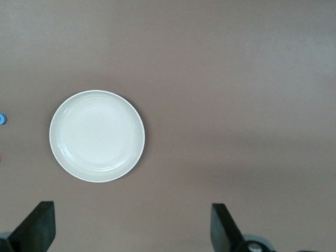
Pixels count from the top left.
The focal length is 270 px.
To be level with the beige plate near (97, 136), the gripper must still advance 0.408 meters.
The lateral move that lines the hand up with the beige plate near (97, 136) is 0.104 meters to the left.
